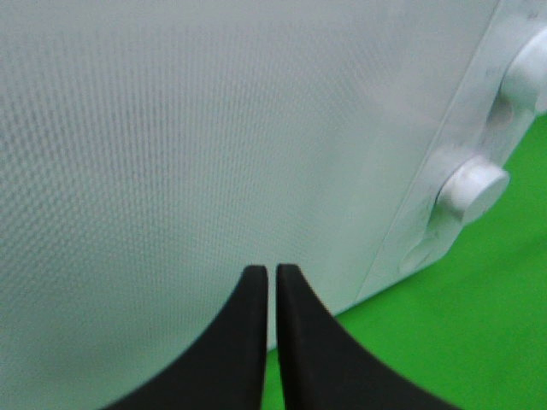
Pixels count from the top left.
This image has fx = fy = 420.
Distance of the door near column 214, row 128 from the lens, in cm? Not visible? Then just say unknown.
Approximately 12.5 cm.
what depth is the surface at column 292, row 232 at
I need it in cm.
Approximately 17.7 cm.
